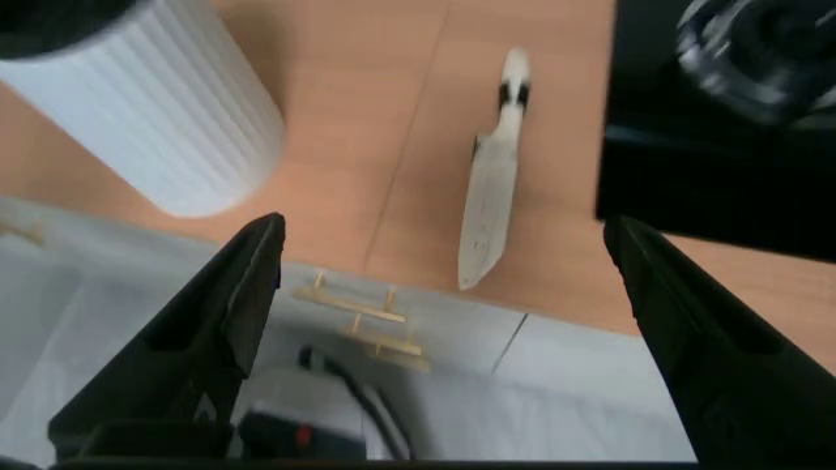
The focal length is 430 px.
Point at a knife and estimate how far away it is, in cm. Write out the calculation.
Position in the image: (486, 219)
Edges: (472, 166), (516, 173)
Apparent size = sqrt((516 - 472)^2 + (173 - 166)^2) = 45 px
Real size: about 4.2 cm
Distance = focal length * real size / apparent size = 430 * 4.2 / 45 = 40.1 cm
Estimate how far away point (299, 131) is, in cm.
45.4
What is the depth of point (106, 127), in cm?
29.3
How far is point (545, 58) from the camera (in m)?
0.463
